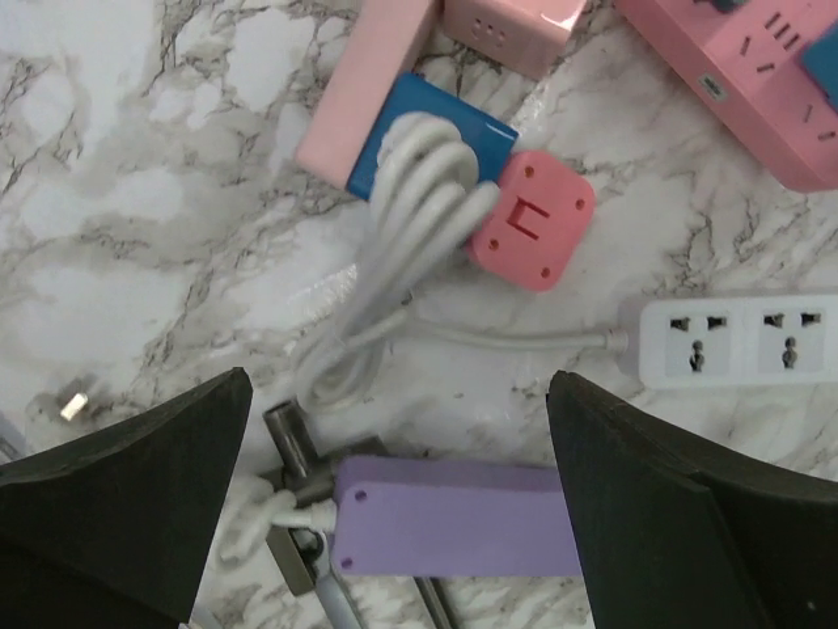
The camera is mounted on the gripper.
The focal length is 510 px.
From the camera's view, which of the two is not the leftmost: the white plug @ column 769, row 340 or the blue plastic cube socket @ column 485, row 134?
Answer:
the white plug
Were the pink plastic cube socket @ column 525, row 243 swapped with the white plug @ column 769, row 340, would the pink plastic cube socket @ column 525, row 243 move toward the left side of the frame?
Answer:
no
